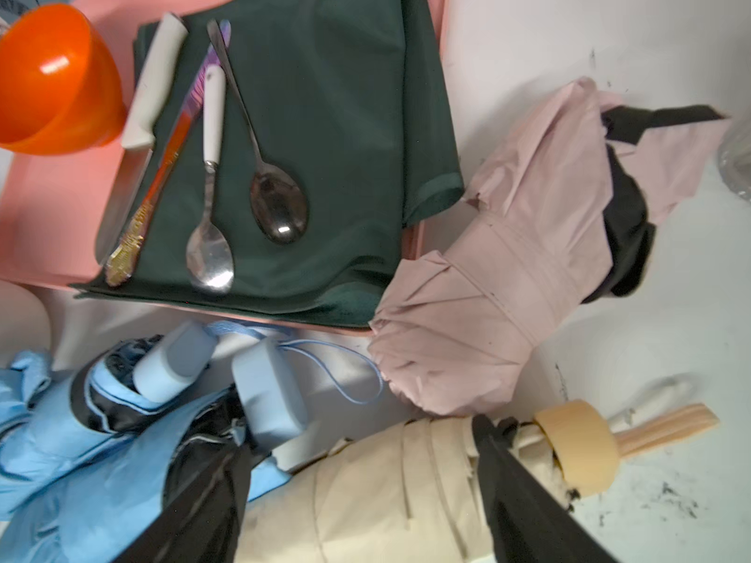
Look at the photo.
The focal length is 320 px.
1. If you numbered the pink umbrella near 493,292 and the beige umbrella near 372,488 from left to right, which would get number 1: the pink umbrella near 493,292 or the beige umbrella near 372,488? Answer in JSON.
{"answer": "the beige umbrella"}
2. To stop the beige umbrella near 372,488 from being pushed sideways into the pink umbrella near 493,292, which side of the beige umbrella near 372,488 should a stopper go on, right or left, as the camera sees it? Answer in JSON.
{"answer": "right"}
